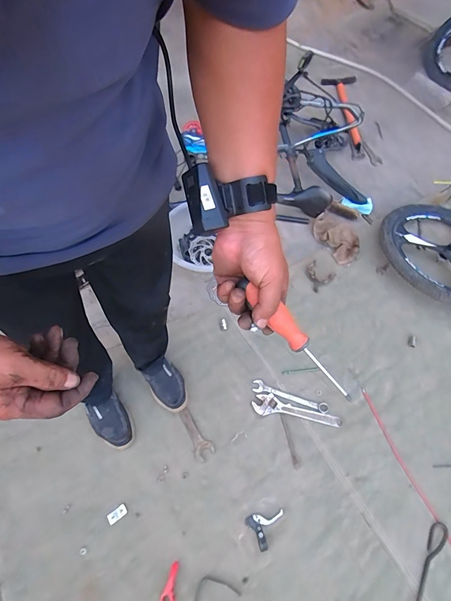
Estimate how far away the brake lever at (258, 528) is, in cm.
91.2
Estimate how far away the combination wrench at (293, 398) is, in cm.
110.1
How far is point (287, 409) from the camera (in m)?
1.066
